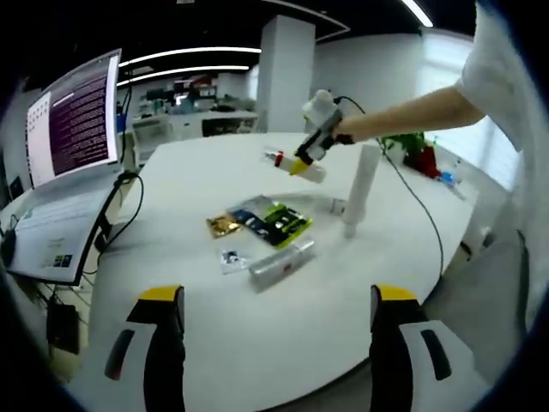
Say which is nearer to the lens: point <241, 81> or point <256, 284>.
point <256, 284>
Looking at this photo, what's the depth of point <179, 255>, in cm? Number only.
28.0
Tell me the distance between point <371, 159> and point <241, 81>. In cm, please. Number only.
629.2
Give me the depth of point <322, 63>. In cm, please. Number only.
289.7
Depth ordering question: point <371, 159> in front of point <340, 206> relative to the camera? (yes/no)
yes
Point <165, 93> is how far from the camera, in cm? Number only.
400.0
